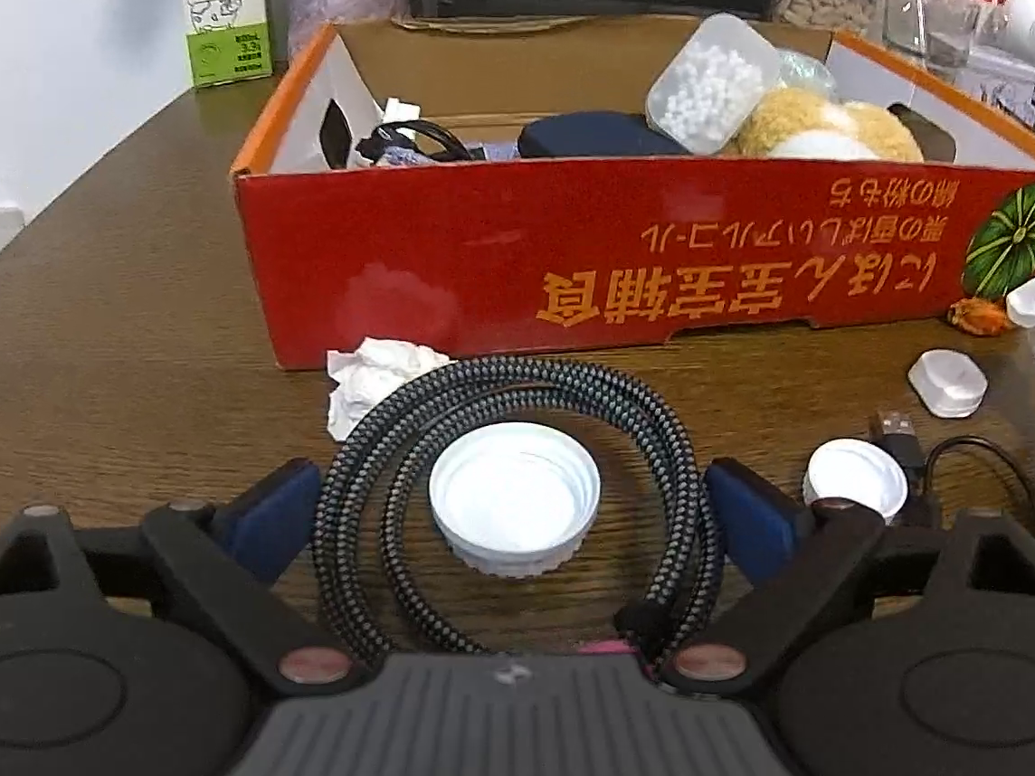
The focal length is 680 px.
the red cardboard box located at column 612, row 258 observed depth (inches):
8
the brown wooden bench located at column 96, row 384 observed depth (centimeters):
21
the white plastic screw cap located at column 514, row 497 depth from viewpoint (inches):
6
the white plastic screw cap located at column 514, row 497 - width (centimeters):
4
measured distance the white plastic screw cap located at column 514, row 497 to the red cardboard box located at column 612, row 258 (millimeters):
82
